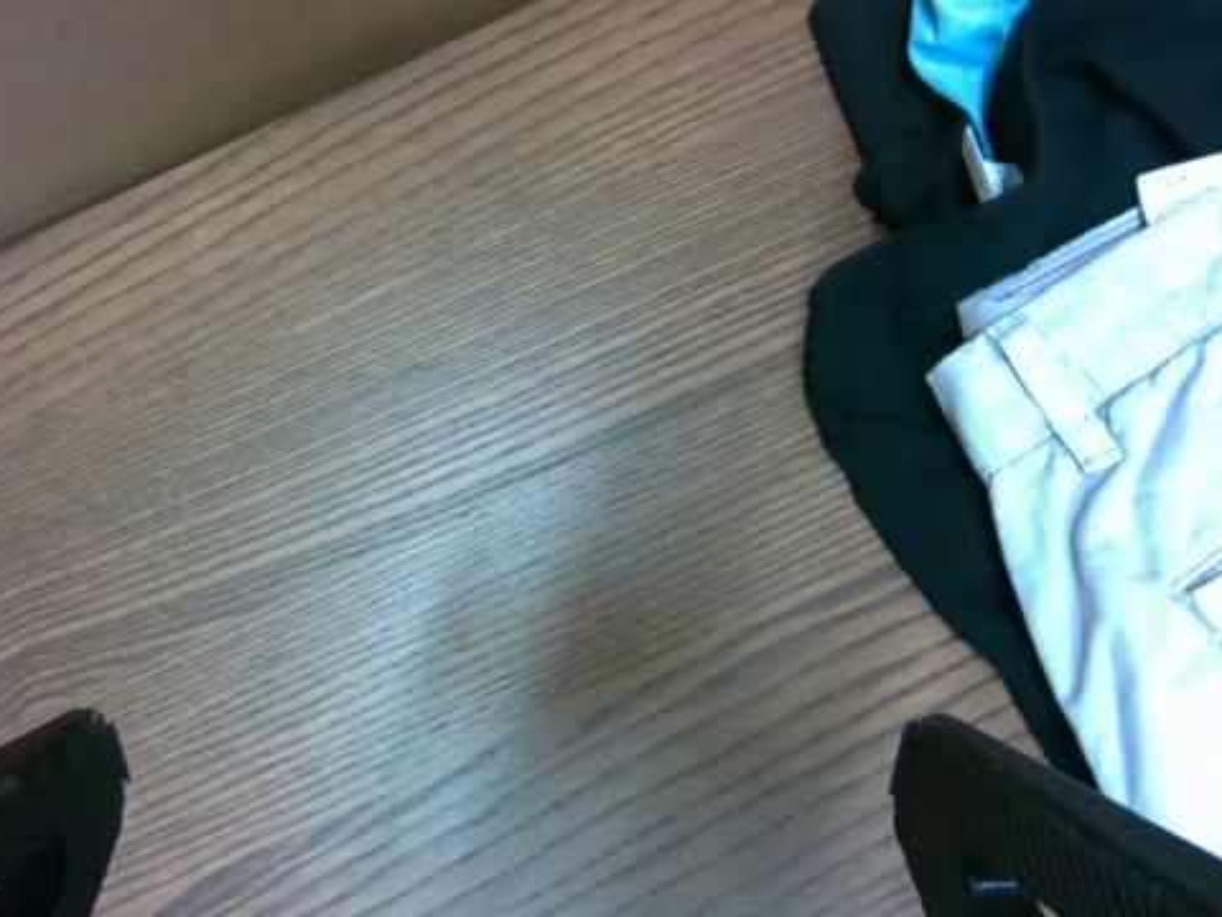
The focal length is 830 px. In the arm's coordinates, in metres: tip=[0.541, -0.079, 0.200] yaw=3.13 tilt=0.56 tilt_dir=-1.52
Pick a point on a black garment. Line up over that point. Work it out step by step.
Black garment: pixel (922, 434)
Where the gripper would land: (533, 624)
Offset right in the picture ≈ 0.134 m
Offset up in the picture ≈ 0.067 m
Picture right, in the arm's axes = (cos(yaw), sin(yaw)) = (cos(3.13), sin(3.13)) = (-1.000, 0.012)
Picture up, in the arm's axes = (-sin(yaw), cos(yaw)) = (-0.012, -1.000)
Move = offset right × picture right + offset up × picture up = 0.134 × (-1.000, 0.012) + 0.067 × (-0.012, -1.000) = (-0.135, -0.065) m
Goal = tip + move = (0.541, -0.079) + (-0.135, -0.065) = (0.406, -0.144) m
Length of the move = √((-0.135)² + (-0.065)²) = 0.150 m
Already lined up (within 0.02 m)? 0.150 ≥ 0.02, so no
